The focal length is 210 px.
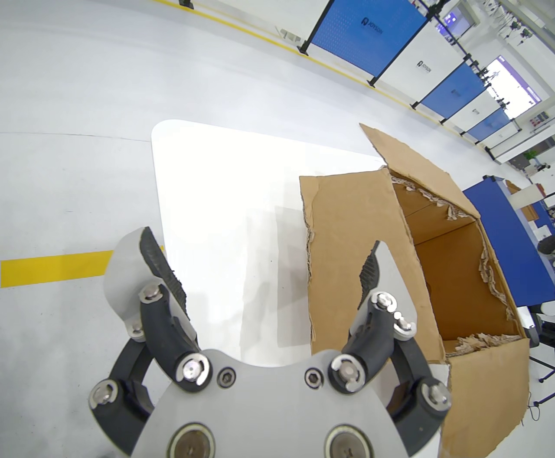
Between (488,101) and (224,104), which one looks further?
(488,101)

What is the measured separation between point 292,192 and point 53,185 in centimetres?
104.0

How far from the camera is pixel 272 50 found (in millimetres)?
2192

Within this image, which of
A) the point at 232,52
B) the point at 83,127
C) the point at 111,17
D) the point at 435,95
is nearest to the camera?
the point at 83,127

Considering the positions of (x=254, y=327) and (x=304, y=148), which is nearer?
(x=254, y=327)

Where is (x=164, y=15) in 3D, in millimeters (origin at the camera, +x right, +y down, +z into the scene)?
(-888, -1834, 1598)

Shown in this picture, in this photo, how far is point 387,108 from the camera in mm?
3090

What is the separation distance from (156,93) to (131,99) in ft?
0.543

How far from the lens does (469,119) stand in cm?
414.2

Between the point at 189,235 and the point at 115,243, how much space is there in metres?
0.778

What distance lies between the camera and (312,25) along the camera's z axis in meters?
2.330

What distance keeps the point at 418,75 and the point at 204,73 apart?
3642 millimetres

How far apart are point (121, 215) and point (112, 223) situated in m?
0.047

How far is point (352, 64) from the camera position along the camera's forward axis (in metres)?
2.868

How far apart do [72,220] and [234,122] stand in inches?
44.65

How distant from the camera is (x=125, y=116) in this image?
1.088 meters

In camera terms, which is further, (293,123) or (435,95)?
(435,95)

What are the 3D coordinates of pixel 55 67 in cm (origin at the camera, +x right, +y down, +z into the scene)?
(-118.0, -91.3, 100.0)

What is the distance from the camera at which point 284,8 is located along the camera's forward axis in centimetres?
211.0

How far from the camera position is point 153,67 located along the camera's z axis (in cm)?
131.6

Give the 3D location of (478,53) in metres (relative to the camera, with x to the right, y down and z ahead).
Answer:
(3.415, -2.919, 2.902)

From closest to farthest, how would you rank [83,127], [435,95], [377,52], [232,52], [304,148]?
[304,148] < [83,127] < [232,52] < [377,52] < [435,95]

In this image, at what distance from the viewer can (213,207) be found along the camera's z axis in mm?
311
